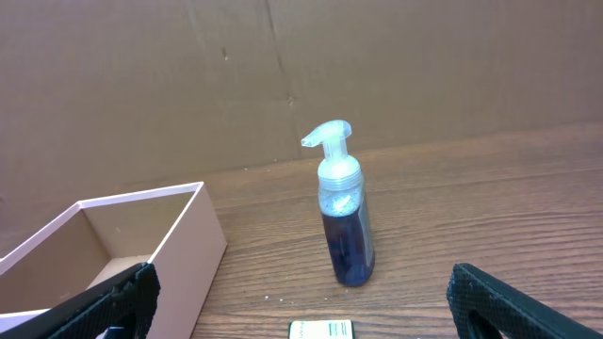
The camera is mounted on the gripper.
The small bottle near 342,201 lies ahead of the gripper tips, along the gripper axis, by seventeen centimetres.
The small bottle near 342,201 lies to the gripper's right.
